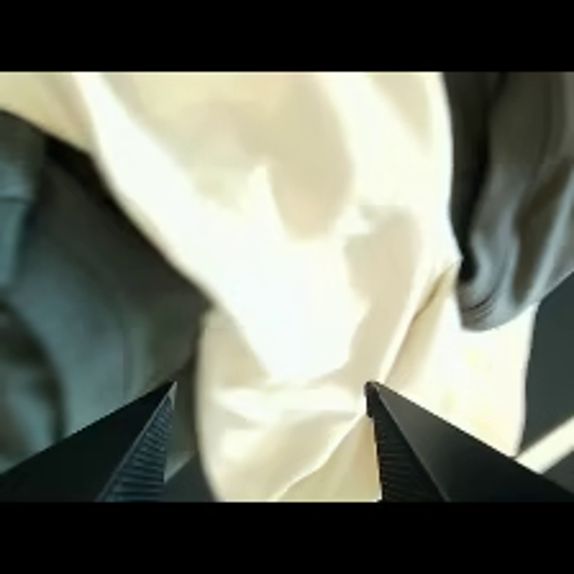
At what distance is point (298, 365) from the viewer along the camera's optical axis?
226mm

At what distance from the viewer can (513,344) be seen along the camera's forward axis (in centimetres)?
32.4

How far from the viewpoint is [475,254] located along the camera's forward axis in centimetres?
24.5

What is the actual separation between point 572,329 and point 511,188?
137 millimetres

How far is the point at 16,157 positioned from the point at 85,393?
0.080 m

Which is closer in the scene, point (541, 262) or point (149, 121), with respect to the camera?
point (149, 121)

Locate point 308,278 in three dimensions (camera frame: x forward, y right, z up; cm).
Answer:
(21.3, 1.4, 0.7)

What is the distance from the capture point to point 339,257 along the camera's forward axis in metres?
0.215

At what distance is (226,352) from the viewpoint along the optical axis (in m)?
0.225

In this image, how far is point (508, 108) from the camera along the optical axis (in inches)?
8.76

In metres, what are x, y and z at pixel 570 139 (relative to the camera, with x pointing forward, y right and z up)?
(0.232, 0.114, 0.059)

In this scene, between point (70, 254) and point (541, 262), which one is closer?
point (70, 254)

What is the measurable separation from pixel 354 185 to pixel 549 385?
212 mm

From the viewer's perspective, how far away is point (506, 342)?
32.0 cm

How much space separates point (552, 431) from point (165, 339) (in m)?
0.247

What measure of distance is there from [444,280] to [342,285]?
0.047 meters

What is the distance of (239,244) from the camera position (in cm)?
19.8

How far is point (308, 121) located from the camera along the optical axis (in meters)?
0.191

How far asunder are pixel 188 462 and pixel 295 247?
122mm

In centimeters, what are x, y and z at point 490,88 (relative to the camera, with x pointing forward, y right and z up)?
(22.4, 8.1, 7.6)
